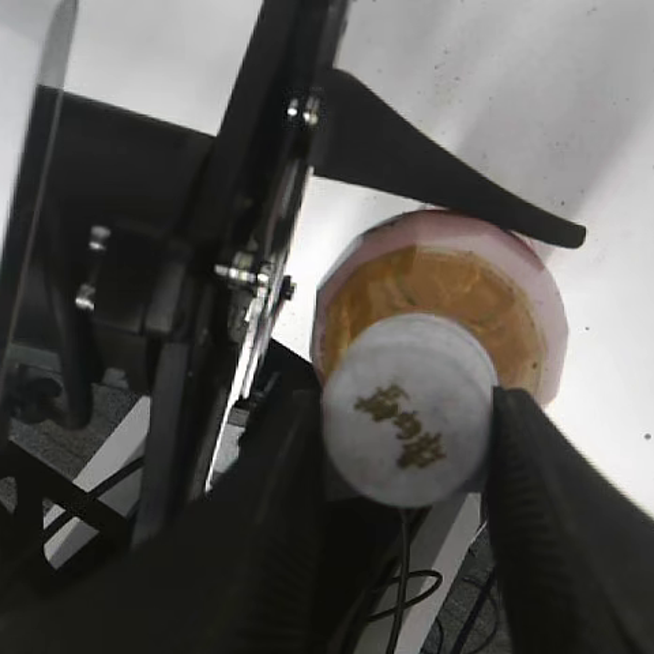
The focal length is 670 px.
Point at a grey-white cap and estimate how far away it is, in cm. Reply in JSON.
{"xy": [408, 394], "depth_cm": 11.0}
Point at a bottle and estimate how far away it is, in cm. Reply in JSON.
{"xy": [408, 303], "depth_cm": 14.2}
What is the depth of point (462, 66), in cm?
30.1
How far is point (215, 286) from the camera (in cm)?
14.9
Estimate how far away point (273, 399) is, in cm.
18.8
